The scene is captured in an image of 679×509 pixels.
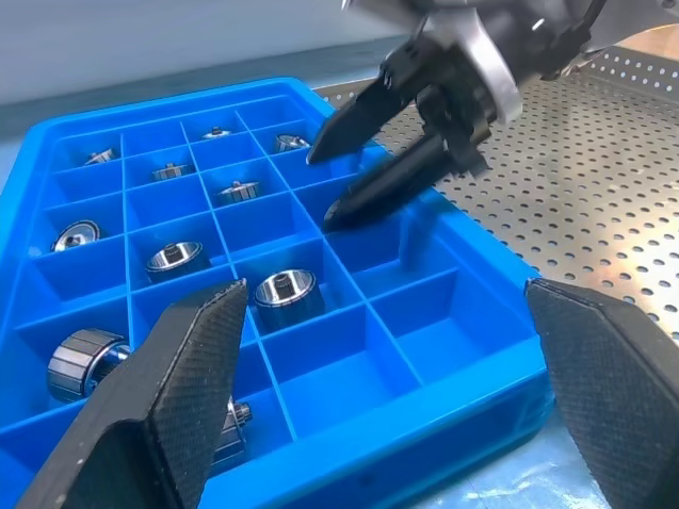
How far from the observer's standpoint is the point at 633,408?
2.53 inches

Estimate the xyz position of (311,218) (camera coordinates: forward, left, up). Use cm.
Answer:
(24.9, 1.6, 2.1)

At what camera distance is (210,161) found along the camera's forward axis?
32.5cm

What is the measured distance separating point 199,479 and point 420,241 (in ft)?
0.624

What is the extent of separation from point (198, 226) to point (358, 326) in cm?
11.6

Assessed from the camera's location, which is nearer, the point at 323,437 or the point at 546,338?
the point at 546,338

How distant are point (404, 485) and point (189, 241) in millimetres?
176

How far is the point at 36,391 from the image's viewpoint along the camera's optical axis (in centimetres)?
18.6

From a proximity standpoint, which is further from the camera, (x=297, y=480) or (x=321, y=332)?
(x=321, y=332)

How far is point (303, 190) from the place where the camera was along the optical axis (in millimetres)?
267

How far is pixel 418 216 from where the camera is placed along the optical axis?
0.782ft

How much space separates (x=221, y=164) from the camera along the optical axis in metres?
0.328

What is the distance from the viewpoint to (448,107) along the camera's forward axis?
0.202 metres

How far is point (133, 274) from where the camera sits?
21.7 centimetres

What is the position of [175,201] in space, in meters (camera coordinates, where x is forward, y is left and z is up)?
(0.283, 0.111, 0.036)

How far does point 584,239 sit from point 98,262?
1.134 feet

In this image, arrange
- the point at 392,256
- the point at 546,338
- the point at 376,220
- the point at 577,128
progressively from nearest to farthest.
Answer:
the point at 546,338
the point at 376,220
the point at 392,256
the point at 577,128

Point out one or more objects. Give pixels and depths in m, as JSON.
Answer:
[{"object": "roller", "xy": [286, 290], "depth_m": 0.219}]
